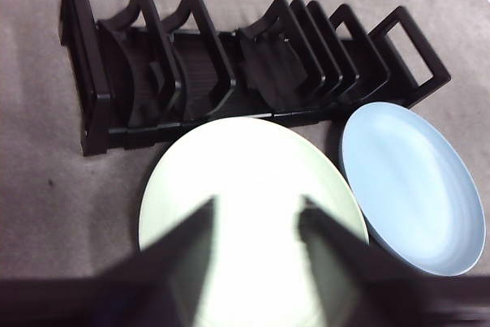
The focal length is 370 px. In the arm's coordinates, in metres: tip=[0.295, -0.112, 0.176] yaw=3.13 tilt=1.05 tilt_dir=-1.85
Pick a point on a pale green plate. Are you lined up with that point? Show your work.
Pale green plate: pixel (244, 205)
Going straight down, the gripper lands at: (157, 303)
Error right in the image ≈ 0.062 m
Error up in the image ≈ 0.084 m
Image right, in the arm's axes = (cos(yaw), sin(yaw)) = (cos(3.13), sin(3.13)) = (-1.000, 0.012)
Image up, in the arm's axes = (-sin(yaw), cos(yaw)) = (-0.012, -1.000)
Move = error right * image right + error up * image up = 0.062 * (-1.000, 0.012) + 0.084 * (-0.012, -1.000) = (-0.063, -0.083) m
New position = tip + move = (0.295, -0.112) + (-0.063, -0.083) = (0.232, -0.195) m
Length of the move = sqrt((-0.063)^2 + (-0.083)^2) = 0.104 m
Lined up (within 0.02 m)? 0.104 >= 0.02, so no
